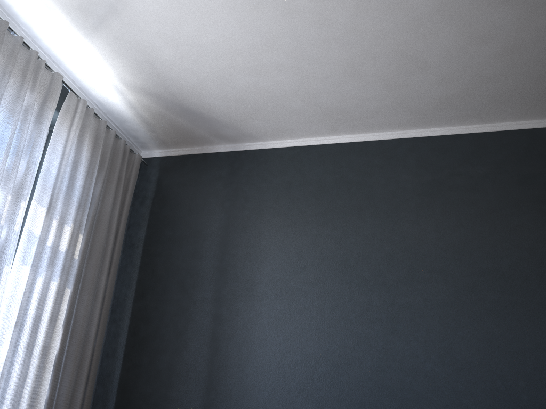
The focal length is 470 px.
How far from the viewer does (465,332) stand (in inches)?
116

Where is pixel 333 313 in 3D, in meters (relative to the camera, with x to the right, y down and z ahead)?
(0.41, 0.68, 3.19)

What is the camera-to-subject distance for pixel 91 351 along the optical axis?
3028mm

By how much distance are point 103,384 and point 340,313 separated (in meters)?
1.78

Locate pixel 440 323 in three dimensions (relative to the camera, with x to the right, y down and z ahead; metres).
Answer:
(1.06, 0.71, 3.00)

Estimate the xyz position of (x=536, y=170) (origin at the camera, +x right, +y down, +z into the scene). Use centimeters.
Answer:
(181, -28, 324)

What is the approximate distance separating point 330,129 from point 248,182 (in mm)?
766

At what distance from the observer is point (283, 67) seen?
3021 mm

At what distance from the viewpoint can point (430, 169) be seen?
3434 mm

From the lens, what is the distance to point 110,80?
3.26m

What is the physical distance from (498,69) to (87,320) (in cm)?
302

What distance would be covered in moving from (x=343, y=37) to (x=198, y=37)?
860 millimetres

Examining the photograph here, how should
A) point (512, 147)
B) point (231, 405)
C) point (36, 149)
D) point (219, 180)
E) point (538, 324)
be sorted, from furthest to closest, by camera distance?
point (219, 180) → point (512, 147) → point (231, 405) → point (538, 324) → point (36, 149)

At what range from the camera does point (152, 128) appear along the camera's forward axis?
378 centimetres

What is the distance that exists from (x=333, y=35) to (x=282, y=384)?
220cm

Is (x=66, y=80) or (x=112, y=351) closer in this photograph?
(x=66, y=80)

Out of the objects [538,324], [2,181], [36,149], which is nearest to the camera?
[2,181]

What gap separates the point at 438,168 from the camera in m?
3.42

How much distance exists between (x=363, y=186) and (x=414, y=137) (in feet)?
1.79

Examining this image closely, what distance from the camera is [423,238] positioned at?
3.24 meters

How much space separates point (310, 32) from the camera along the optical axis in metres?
2.73

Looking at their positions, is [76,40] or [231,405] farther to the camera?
[231,405]

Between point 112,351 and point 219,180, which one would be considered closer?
point 112,351
